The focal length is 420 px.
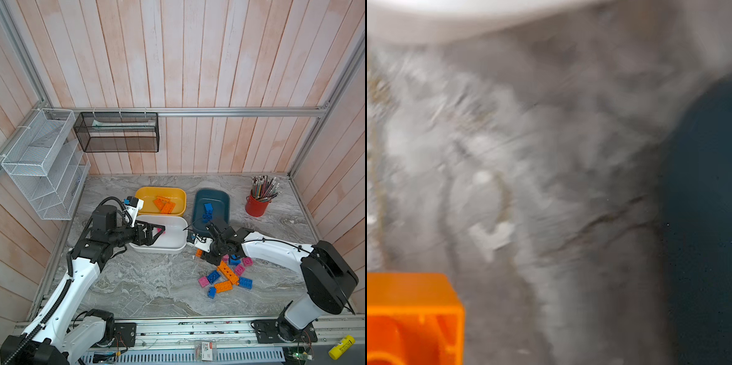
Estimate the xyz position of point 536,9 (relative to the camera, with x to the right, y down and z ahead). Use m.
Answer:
(-0.002, -0.028, 0.078)

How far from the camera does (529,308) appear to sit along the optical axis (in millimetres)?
151

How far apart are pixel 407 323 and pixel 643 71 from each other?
0.395ft

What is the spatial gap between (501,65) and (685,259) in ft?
0.254

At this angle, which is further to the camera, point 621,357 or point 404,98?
point 621,357

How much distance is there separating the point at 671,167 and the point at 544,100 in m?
0.042

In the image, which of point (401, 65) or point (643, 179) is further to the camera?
point (643, 179)

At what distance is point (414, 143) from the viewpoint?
13.1 centimetres

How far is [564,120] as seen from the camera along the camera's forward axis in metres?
0.154

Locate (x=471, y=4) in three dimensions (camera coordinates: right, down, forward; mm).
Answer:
(-12, -28, 71)

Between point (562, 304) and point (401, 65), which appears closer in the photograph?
point (401, 65)

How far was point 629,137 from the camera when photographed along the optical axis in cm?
16.5

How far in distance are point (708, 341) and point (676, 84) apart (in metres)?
0.077

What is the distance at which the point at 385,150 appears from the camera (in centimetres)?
12.7

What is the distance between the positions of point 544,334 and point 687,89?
92 mm

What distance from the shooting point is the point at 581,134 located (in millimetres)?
157

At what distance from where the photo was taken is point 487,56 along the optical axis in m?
0.141

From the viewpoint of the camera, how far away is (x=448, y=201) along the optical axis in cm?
13.7

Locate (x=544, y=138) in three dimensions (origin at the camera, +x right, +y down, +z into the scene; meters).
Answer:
(-0.003, -0.014, 0.151)

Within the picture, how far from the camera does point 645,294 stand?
0.558ft

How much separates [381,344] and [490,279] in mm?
73
